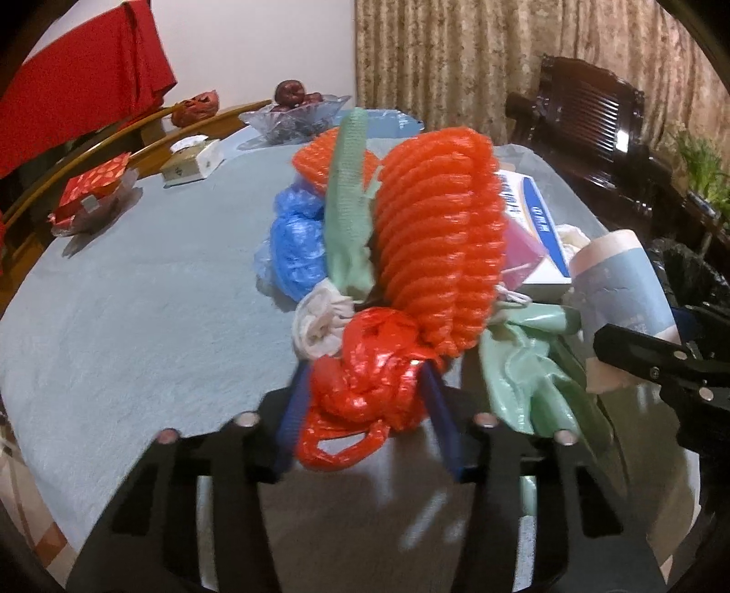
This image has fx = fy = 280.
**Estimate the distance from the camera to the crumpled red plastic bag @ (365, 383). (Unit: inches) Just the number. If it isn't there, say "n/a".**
4.3

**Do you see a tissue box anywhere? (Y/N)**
Y

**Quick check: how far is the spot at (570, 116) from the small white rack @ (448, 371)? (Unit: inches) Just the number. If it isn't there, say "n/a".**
n/a

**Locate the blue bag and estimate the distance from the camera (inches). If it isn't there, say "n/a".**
(294, 248), 6.6 inches

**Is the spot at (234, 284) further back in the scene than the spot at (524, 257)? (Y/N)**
Y

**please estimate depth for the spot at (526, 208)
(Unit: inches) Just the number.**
6.7

